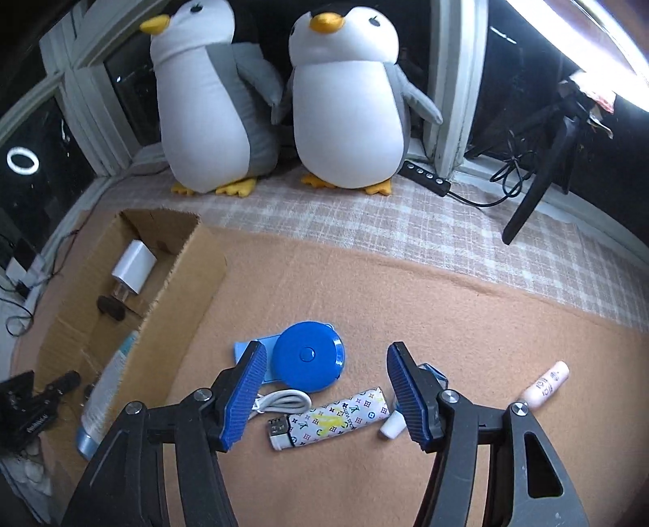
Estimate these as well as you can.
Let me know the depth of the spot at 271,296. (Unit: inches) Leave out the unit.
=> 8.2
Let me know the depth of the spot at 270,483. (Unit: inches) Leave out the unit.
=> 5.1
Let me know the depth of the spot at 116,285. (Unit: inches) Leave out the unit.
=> 9.0
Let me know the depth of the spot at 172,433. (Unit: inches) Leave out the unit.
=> 2.3
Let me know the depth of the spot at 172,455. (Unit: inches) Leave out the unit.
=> 5.5
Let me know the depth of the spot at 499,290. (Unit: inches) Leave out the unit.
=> 7.5
